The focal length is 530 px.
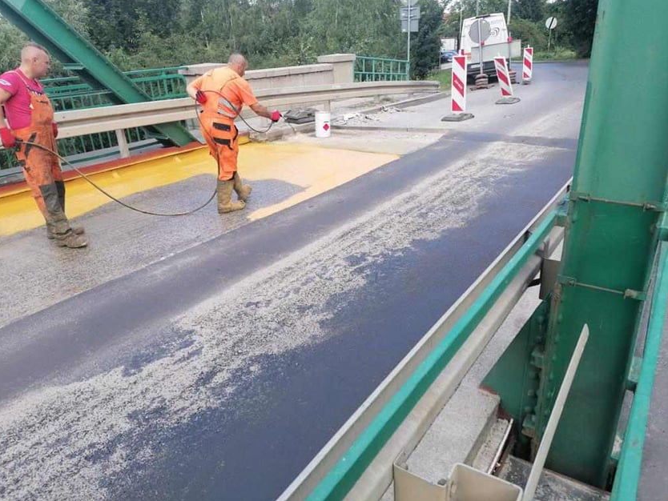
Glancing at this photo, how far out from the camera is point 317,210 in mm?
6507

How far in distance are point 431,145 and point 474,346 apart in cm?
754

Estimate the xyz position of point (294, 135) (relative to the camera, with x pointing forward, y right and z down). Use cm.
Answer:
(1094, -83, -240)

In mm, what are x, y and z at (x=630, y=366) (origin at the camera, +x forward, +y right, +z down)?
(3014, 1702, 664)

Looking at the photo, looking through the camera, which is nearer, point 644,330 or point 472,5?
point 644,330

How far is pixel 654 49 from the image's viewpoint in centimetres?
236

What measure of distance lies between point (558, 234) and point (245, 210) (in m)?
3.84

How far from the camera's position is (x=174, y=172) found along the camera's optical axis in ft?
27.7

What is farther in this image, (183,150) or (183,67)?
(183,67)

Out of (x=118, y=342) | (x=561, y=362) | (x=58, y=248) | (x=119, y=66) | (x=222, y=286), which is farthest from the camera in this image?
(x=119, y=66)

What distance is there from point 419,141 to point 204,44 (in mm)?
28230

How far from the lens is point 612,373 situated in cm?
306

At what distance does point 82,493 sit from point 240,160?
6918mm

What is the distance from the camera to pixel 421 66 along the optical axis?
33.0 m

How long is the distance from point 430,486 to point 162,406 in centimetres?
207

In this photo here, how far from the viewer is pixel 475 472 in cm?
182

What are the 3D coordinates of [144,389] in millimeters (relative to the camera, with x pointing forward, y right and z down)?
(3408, -1230, 902)

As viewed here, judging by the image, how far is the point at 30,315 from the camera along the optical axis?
14.3ft

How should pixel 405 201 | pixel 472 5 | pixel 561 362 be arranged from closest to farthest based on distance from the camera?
pixel 561 362 → pixel 405 201 → pixel 472 5

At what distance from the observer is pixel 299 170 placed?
829 cm

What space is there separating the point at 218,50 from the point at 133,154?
2535cm

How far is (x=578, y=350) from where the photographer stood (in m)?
2.63

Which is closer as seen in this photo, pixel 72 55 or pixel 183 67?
pixel 72 55
